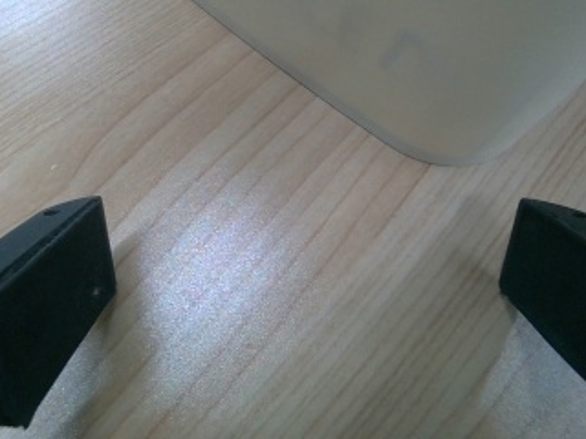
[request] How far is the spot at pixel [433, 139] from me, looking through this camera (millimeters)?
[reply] 111 millimeters
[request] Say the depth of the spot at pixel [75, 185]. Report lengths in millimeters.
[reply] 112 millimeters
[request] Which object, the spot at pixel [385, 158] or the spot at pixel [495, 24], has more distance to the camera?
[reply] The spot at pixel [385, 158]
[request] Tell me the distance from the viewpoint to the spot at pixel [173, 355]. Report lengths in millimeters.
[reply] 97 millimeters
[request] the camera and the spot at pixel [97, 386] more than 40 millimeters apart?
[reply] Yes
